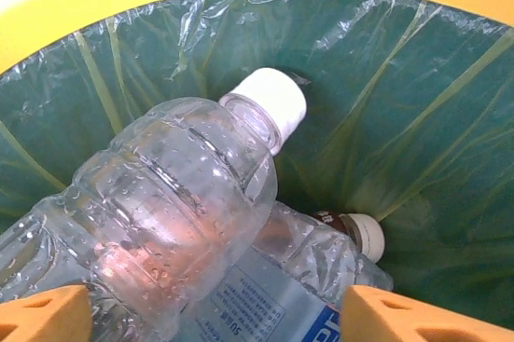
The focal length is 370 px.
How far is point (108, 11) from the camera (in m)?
0.128
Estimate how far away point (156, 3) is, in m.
0.133
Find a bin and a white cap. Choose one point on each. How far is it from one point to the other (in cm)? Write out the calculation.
Bin: at (395, 37), depth: about 13.8 cm
White cap: at (268, 88), depth: about 15.0 cm
Offset across the image: about 4.9 cm
Depth offset = 15.0 - 13.8 = 1.2 cm
Total distance = sqrt(offset across the image^2 + depth offset^2) = sqrt(4.9^2 + 1.2^2) = 5.0 cm
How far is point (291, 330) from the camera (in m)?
0.120
